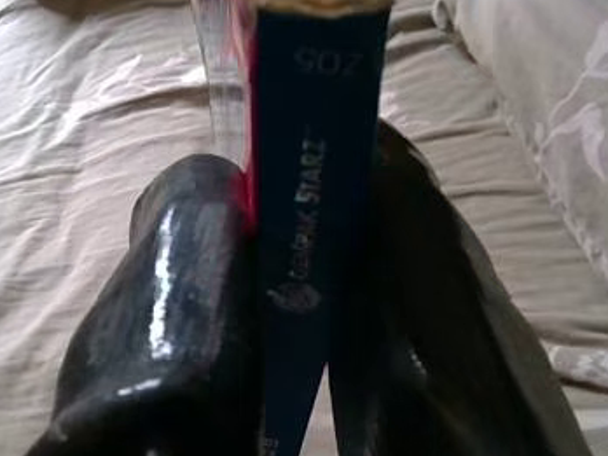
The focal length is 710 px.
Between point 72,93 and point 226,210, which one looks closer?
point 226,210

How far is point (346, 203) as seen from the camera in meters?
0.068

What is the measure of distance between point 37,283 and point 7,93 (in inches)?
12.25

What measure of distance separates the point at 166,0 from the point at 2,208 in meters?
0.350

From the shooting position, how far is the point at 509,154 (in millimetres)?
598

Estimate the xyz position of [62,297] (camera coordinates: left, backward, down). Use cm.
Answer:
(20.0, -55.6, 5.8)

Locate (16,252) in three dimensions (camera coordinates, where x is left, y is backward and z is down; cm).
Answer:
(25.9, -60.6, 2.2)

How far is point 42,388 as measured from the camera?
0.495 meters

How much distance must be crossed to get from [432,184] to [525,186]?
0.520 m

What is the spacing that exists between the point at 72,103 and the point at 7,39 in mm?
190

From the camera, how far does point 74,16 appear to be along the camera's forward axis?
86.6cm

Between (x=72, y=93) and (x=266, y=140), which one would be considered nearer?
(x=266, y=140)

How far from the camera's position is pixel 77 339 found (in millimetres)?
67

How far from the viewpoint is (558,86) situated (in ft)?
1.728

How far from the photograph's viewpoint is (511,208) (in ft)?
1.825

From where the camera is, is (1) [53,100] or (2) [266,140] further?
(1) [53,100]

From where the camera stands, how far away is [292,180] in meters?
0.066

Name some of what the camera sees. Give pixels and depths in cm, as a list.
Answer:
- comic book (311, 172): 6.5 cm
